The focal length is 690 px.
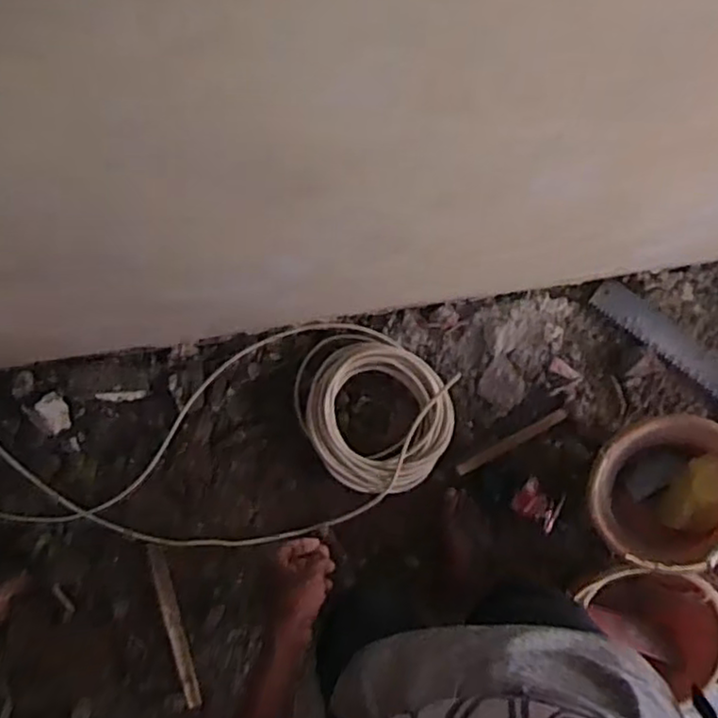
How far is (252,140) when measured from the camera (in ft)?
1.824

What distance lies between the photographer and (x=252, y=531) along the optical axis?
1.437m

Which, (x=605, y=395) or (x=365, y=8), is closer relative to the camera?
(x=365, y=8)

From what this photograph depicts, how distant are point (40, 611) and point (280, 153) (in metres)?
1.239

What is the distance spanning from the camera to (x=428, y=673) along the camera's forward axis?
1.994 feet

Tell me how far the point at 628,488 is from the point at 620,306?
37.3cm

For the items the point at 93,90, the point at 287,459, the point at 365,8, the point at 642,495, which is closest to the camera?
the point at 365,8

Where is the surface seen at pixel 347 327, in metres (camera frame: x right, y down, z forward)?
(-0.025, -0.067, 1.483)

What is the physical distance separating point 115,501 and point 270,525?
0.330 metres

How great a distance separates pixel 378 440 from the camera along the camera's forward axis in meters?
1.485

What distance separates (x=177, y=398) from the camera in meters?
1.465

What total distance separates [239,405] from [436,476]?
440mm

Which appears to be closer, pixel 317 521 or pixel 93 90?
pixel 93 90

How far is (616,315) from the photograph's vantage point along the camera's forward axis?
1.433 meters

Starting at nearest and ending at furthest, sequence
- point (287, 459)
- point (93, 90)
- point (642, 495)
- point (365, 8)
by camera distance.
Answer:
point (365, 8) < point (93, 90) < point (642, 495) < point (287, 459)

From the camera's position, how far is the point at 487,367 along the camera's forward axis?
1.437 meters

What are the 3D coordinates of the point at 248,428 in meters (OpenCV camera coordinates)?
(-0.234, 0.147, 1.463)

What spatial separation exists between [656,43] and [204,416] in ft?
3.835

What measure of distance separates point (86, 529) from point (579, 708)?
115.7cm

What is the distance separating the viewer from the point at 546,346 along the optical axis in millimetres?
1440

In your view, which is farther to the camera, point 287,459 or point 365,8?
point 287,459

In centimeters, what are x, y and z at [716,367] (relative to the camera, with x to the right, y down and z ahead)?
(73.1, 1.9, 140.7)

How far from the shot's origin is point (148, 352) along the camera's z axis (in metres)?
1.488
